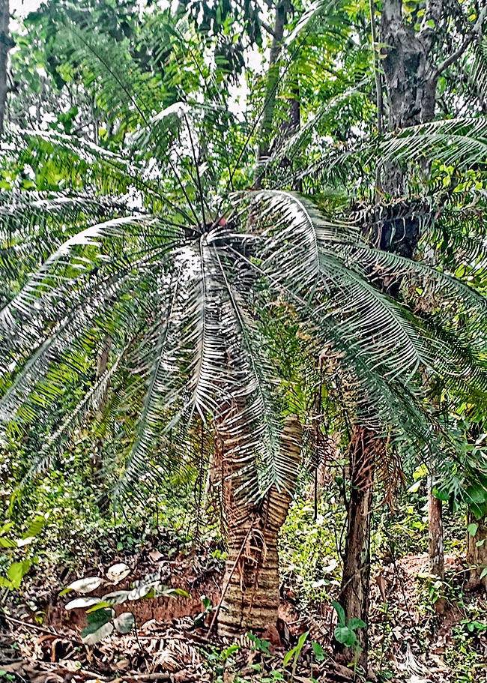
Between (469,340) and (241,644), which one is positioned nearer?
(469,340)

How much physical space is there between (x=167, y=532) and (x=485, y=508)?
9.66 feet

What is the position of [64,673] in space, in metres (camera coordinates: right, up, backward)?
(-0.89, -1.64, -2.65)

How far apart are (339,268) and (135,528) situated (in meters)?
4.18

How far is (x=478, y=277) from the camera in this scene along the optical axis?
2582 mm

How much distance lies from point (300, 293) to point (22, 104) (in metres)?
4.64

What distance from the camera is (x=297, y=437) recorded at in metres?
2.53

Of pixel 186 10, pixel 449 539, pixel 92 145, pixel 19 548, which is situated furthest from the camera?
pixel 449 539

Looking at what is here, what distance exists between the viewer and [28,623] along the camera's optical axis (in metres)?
3.38

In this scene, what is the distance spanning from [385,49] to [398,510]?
3340 millimetres

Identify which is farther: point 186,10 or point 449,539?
point 449,539

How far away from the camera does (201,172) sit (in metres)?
2.75

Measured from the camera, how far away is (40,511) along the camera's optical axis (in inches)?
164

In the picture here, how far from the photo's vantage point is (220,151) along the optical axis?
9.40 feet

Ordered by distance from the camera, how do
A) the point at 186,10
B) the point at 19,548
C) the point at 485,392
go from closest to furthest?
the point at 485,392 → the point at 186,10 → the point at 19,548

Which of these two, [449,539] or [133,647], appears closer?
[133,647]

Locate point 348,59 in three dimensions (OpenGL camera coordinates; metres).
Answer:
(0.69, 1.86, -3.55)

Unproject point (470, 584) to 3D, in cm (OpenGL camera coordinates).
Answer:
(182, -194, -429)

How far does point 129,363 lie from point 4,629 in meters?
1.98

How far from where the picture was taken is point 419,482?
13.2 feet

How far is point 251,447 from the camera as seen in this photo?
212 cm

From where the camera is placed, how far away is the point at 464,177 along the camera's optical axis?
292cm

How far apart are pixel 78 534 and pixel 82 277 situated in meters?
3.27
